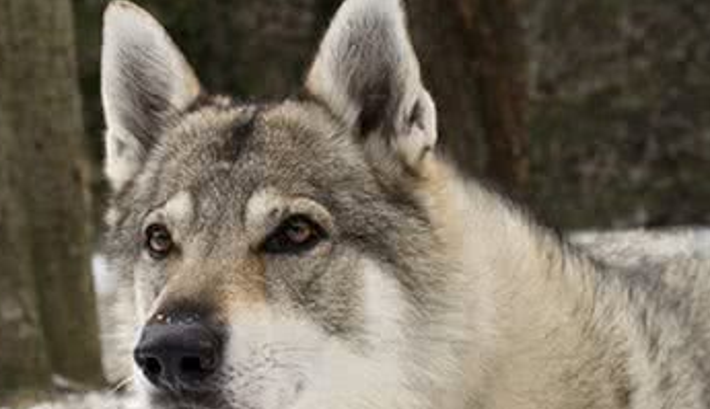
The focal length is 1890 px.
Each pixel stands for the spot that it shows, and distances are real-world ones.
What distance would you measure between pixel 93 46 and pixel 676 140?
27.0 feet

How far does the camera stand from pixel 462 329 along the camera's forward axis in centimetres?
455

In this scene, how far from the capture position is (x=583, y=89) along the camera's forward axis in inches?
1038

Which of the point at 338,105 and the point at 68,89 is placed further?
the point at 68,89

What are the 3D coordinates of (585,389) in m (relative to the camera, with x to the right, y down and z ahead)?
(0.57, 0.46, 4.70)

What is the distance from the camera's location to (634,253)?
5.78 meters

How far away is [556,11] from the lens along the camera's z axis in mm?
26353

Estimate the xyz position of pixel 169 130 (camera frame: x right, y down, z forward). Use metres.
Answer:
(-0.50, -0.20, 5.06)

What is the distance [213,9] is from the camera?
85.3 feet

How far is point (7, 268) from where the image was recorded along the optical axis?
39.4 ft

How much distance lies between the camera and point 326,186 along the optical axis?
4.62 meters

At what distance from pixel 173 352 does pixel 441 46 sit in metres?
10.6

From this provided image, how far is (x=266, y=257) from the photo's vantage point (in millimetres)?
4451

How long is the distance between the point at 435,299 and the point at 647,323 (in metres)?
0.81

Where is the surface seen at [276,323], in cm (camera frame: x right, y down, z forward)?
(-18, 27, 434)

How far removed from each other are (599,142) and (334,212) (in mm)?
22005

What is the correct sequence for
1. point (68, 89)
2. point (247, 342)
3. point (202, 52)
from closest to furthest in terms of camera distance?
point (247, 342) → point (68, 89) → point (202, 52)

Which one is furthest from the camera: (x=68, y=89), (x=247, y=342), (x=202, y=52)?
(x=202, y=52)

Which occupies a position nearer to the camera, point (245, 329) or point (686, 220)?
point (245, 329)

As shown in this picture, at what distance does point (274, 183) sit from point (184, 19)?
21.4 m

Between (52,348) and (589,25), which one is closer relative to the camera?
(52,348)

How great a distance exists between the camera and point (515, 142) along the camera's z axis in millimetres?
14602

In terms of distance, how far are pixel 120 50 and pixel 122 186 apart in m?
0.37
